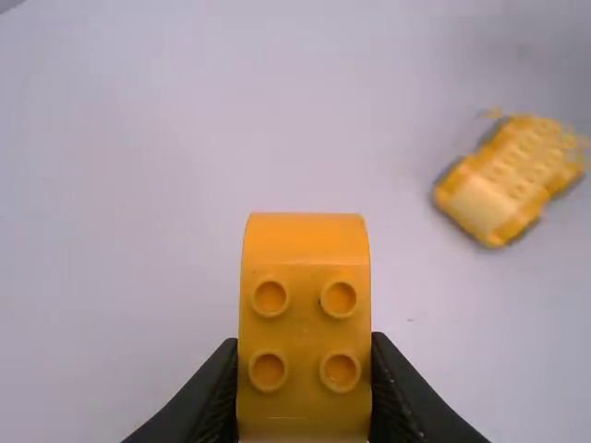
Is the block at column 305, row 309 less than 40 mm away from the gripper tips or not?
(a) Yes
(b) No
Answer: a
